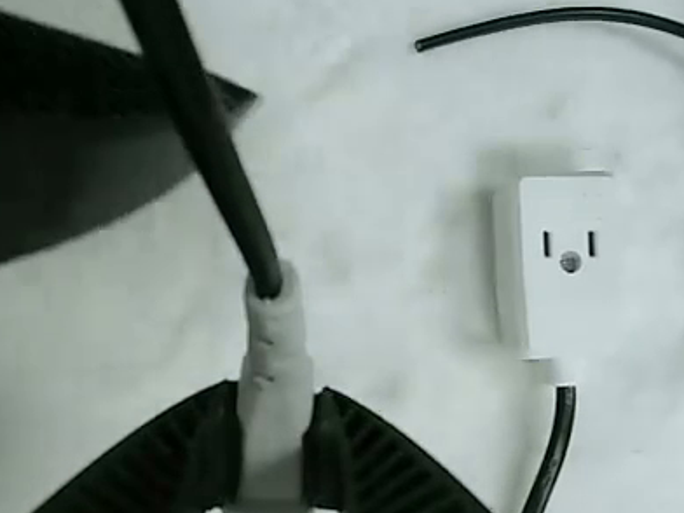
> Camera-to-white plug at (264, 353) range? (in metres)
Estimated at 0.119 m.
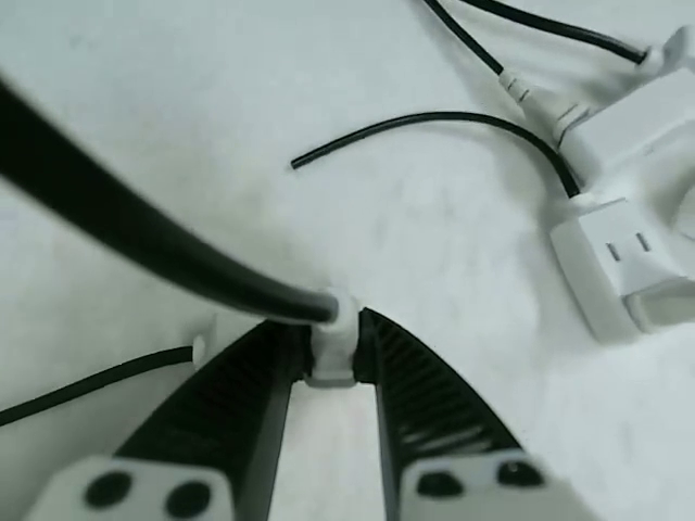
> Camera-to-point at (176, 165) range? (in metres)
Estimated at 0.198 m.
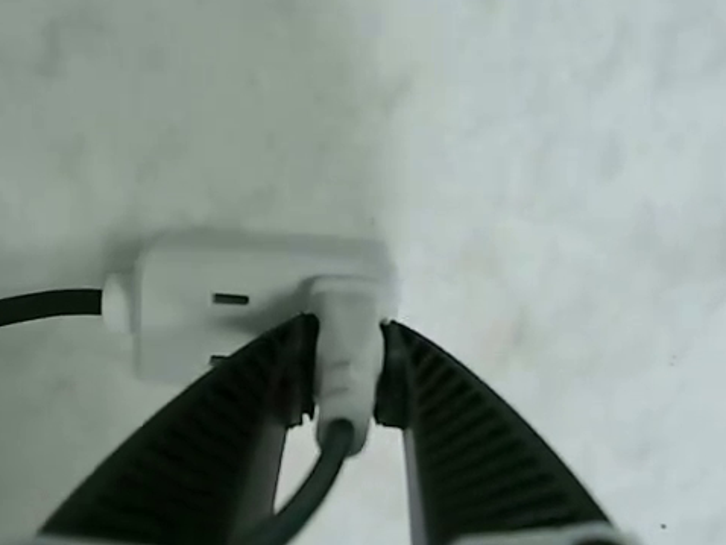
> Camera-to-white plug at (348, 348) range? (in metres)
Estimated at 0.121 m.
